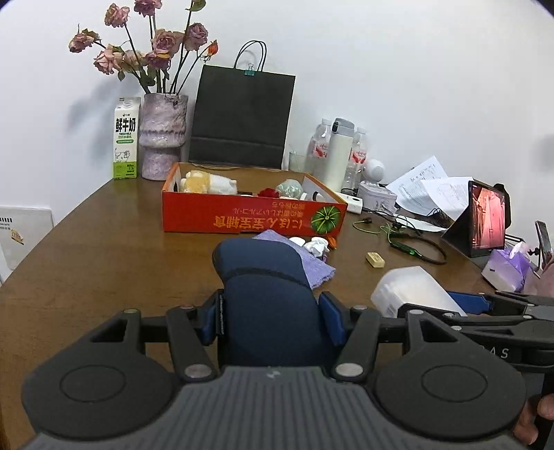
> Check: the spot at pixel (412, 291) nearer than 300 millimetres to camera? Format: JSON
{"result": true}
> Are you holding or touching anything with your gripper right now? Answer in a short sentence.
Yes, a dark blue, rounded case is between my black gripper fingers.
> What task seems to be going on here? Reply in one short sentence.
I seem to be moving a dark case over a cluttered table, perhaps to tidy it or put it somewhere.
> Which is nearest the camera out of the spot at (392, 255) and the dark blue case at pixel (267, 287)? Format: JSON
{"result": "dark blue case at pixel (267, 287)"}
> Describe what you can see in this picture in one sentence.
A brown table against a pale wall holds a vase of dried-looking flowers, a black paper bag, a red open box of items, bottles, papers and cables, with a black gripper and a dark case in front and another gripper device at the right.
